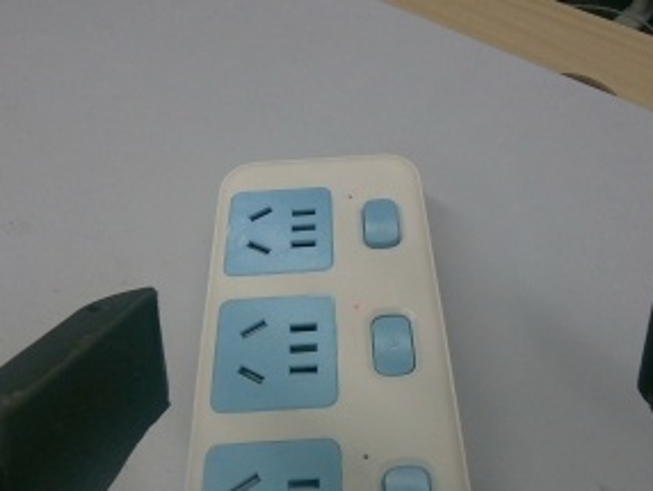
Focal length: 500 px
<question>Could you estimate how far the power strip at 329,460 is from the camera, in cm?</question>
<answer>Roughly 12.3 cm from the viewpoint.</answer>
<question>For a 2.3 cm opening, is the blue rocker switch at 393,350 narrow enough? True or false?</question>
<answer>True.</answer>
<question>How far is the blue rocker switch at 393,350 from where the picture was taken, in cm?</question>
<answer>I'd say 13.8 cm.</answer>
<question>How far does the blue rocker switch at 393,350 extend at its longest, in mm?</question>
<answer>About 17 mm, I think.</answer>
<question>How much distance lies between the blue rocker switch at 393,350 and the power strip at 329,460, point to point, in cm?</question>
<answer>They're about 3.4 cm apart.</answer>
